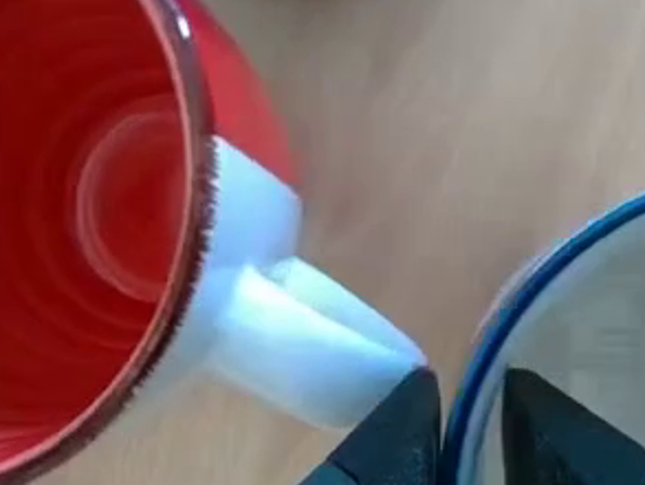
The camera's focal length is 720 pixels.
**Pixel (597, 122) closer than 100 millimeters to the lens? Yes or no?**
no

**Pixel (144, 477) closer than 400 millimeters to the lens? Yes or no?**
yes

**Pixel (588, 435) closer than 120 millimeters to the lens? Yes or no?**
yes

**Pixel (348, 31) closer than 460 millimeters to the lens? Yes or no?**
yes

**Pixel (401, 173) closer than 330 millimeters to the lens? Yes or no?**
yes

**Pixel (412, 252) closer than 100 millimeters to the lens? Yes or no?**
no

